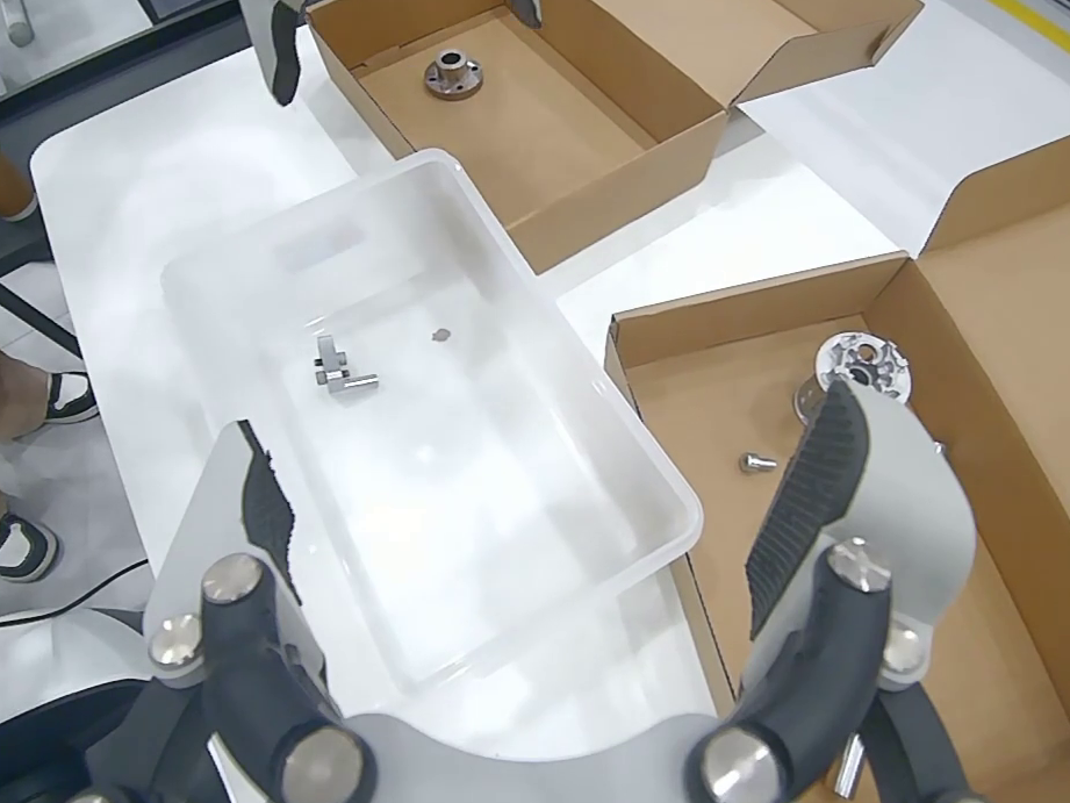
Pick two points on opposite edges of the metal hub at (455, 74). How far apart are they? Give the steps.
True size ≈ 5.3 cm
Edge pixels: (425, 74), (482, 74)
Size in the image = 482 - 425 = 57 px
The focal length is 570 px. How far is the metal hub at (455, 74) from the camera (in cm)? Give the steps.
Distance = focal length · true size / size in the image = 570 · 5.3 / 57 = 53.0 cm
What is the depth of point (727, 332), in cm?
39.5
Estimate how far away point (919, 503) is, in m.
0.080
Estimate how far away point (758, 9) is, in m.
0.514
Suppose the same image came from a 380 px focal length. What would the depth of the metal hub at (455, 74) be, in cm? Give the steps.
Distance = focal length · true size / size in the image = 380 · 5.3 / 57 = 35.3 cm
